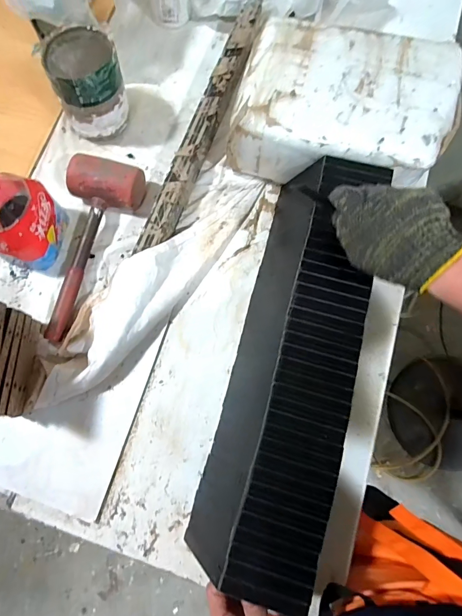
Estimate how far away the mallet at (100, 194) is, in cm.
50.2
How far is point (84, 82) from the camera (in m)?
0.48
